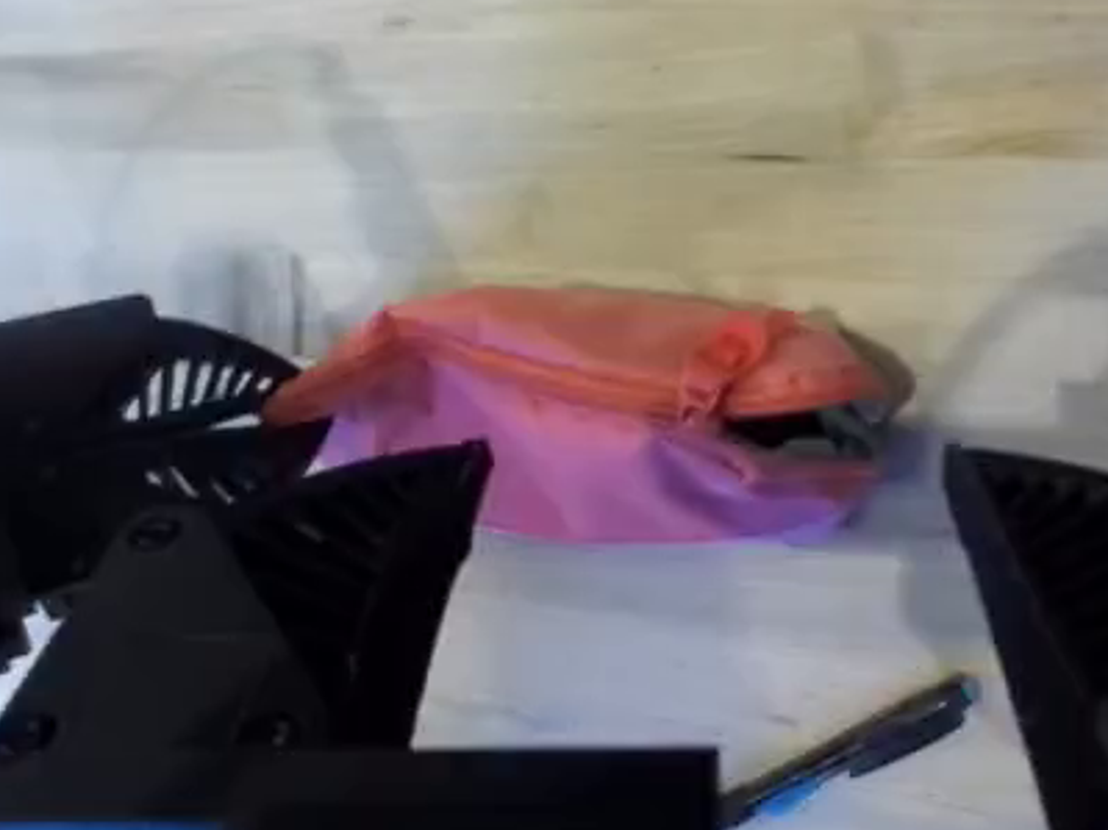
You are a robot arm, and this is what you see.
Teleop here, how wide is the bag so I can set the jaws?
9.1cm
What is the maximum extent of the bag?
21.2cm
